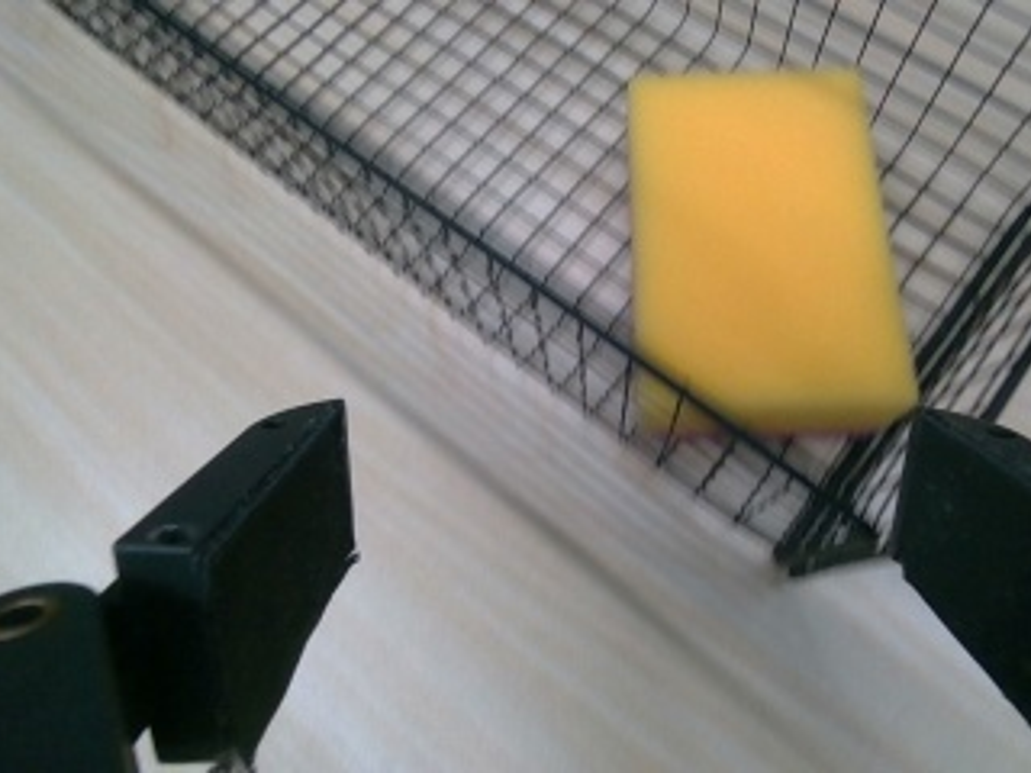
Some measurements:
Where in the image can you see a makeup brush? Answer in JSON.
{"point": null}
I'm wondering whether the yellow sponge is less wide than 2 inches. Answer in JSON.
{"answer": false}
